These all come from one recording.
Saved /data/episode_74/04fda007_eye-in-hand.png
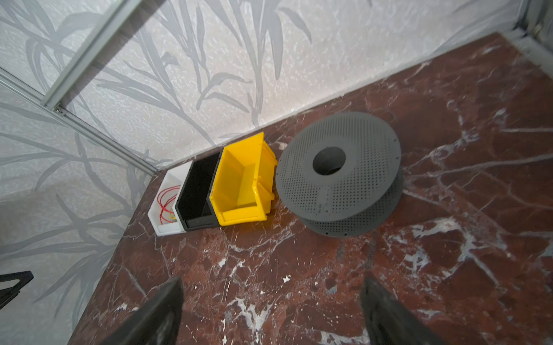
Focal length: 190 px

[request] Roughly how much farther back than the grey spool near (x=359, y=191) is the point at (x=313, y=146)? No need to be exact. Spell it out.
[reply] nine centimetres
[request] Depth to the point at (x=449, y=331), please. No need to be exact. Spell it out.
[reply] twenty-one centimetres
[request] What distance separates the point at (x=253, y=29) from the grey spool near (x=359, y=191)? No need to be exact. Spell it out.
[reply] forty centimetres
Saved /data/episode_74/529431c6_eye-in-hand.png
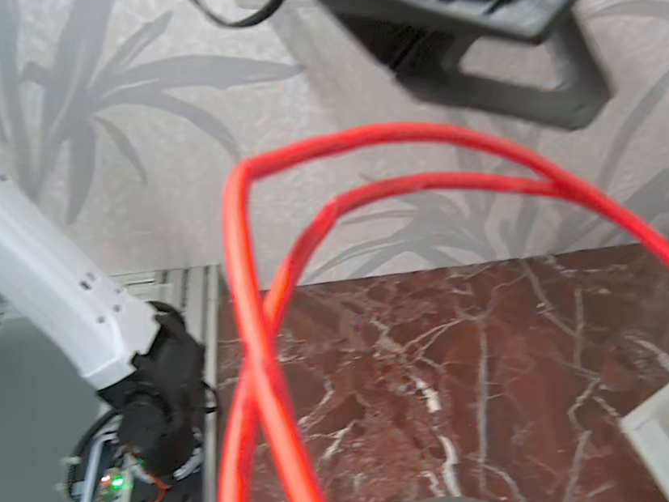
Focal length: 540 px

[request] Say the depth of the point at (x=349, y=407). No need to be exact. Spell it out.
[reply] fifty-eight centimetres
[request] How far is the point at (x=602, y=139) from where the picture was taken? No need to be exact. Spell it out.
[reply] eighty centimetres
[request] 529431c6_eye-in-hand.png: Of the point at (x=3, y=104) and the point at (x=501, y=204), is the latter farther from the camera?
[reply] yes
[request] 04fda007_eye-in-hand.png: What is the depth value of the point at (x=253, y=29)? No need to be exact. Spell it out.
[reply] forty-four centimetres
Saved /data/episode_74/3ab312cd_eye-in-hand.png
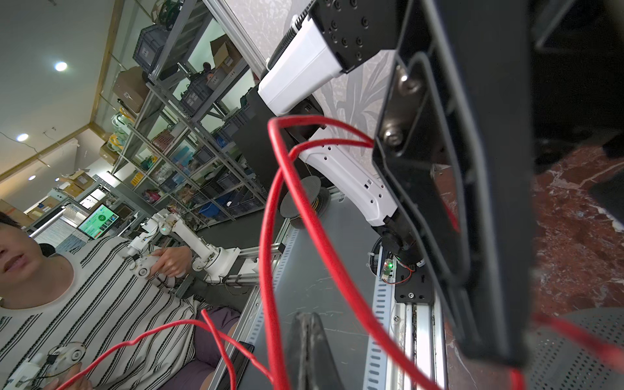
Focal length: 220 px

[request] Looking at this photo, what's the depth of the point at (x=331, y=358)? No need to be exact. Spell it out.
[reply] seven centimetres
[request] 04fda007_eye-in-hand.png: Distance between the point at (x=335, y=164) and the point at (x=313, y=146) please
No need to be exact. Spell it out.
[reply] five centimetres
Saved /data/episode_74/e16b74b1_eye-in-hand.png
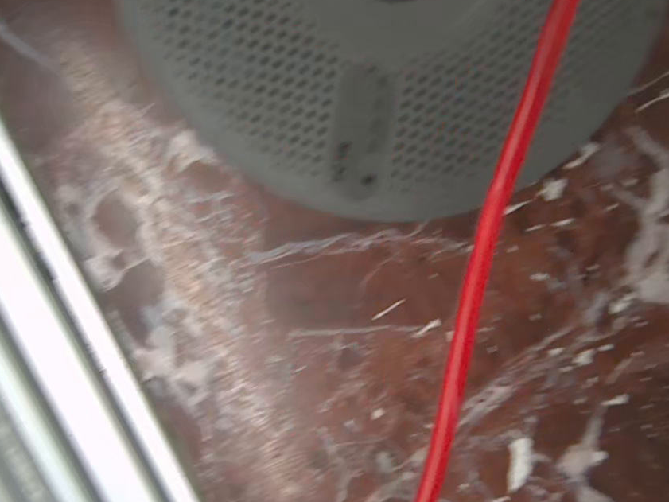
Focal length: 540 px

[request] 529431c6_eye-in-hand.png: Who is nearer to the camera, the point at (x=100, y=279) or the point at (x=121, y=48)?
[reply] the point at (x=100, y=279)
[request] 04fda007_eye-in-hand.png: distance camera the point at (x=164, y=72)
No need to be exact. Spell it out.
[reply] fifty-five centimetres
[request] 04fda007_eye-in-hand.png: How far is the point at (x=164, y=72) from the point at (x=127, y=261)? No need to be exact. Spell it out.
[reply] fifty-six centimetres
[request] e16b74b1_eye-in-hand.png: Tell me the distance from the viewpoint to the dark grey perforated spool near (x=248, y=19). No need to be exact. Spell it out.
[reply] nineteen centimetres
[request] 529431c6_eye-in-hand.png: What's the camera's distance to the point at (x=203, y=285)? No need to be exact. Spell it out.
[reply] seventy-six centimetres
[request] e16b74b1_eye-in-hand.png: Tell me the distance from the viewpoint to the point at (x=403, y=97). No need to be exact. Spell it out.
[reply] nineteen centimetres
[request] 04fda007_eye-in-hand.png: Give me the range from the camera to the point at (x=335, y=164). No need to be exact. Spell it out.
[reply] thirty-seven centimetres
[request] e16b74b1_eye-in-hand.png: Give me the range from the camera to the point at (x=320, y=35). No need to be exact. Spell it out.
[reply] nineteen centimetres
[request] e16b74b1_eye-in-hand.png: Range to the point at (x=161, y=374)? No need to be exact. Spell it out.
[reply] twenty-eight centimetres
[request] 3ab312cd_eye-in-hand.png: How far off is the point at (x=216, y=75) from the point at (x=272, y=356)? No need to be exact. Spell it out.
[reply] two hundred forty-seven centimetres
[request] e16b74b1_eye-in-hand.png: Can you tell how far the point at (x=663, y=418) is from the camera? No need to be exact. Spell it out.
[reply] twenty-six centimetres
